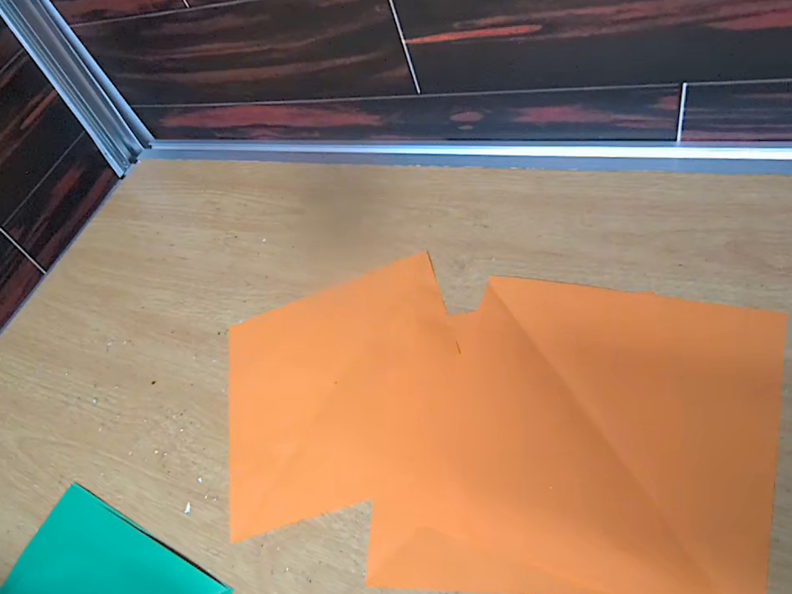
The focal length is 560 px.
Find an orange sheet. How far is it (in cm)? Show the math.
Position in the image: (554, 429)
Edges: (252, 399), (773, 475)
Apparent size = sqrt((773 - 252)^2 + (475 - 399)^2) = 527 px
True size ≈ 34.2 cm
Depth = focal length * true size / apparent size = 560 * 34.2 / 527 = 36.3 cm
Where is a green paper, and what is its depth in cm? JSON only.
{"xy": [96, 576], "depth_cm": 41.8}
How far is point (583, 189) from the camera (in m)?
0.46
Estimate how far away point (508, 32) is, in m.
0.46
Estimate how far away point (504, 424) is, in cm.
37.3
